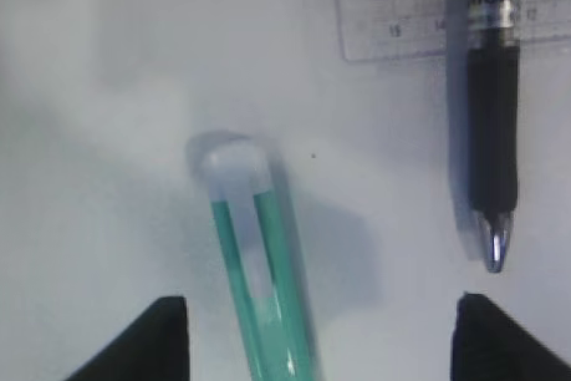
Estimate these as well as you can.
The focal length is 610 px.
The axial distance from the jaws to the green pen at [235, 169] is 1.4 inches.
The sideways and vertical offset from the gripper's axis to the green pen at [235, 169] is 0.8 inches to the left and 0.9 inches up.
